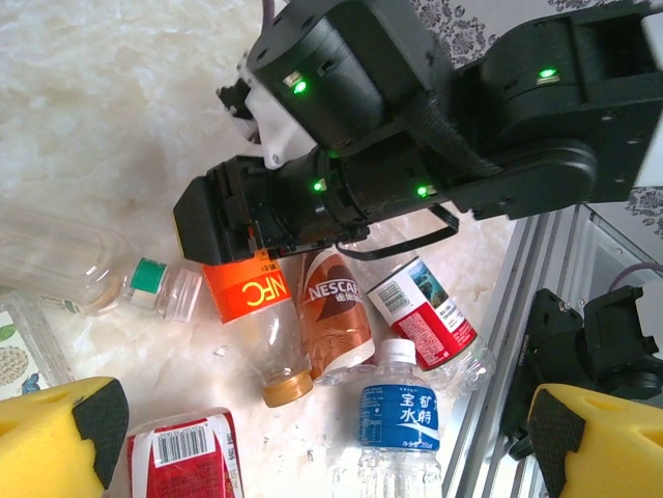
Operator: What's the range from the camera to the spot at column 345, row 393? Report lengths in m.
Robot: 0.36 meters
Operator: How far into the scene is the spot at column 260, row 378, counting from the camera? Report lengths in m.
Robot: 0.31 meters
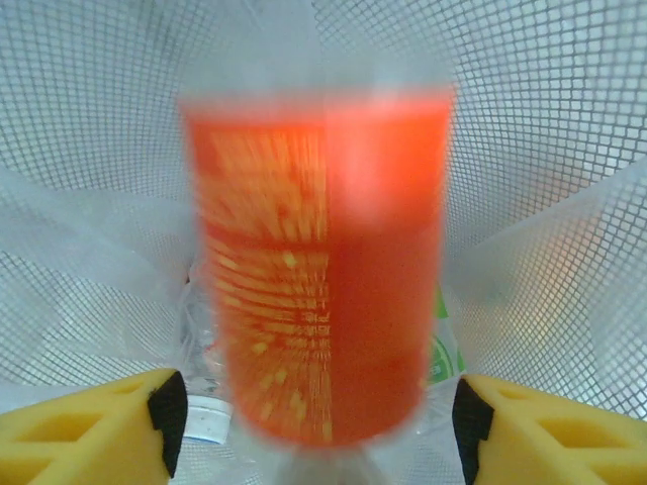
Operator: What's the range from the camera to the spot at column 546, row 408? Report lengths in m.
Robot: 0.07 meters
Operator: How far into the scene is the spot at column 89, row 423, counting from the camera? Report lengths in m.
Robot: 0.07 meters
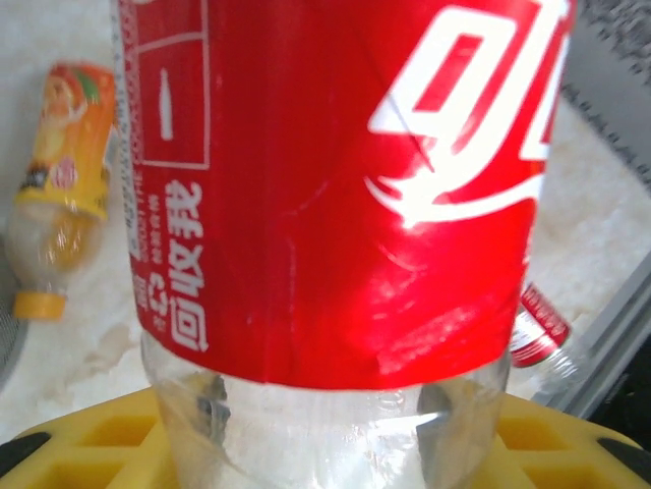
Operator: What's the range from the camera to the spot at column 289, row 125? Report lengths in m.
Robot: 0.05 meters
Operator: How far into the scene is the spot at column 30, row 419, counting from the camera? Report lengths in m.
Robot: 0.29 meters
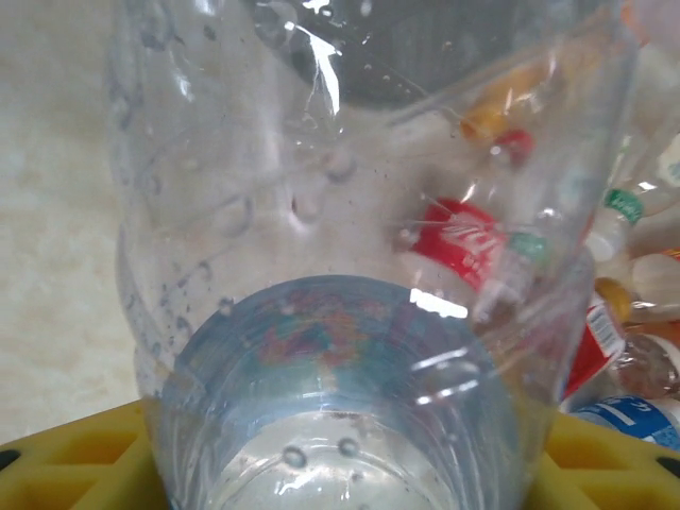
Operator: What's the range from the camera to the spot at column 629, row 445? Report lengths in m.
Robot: 0.07 meters
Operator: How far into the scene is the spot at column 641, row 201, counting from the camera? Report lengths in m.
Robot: 0.33 meters
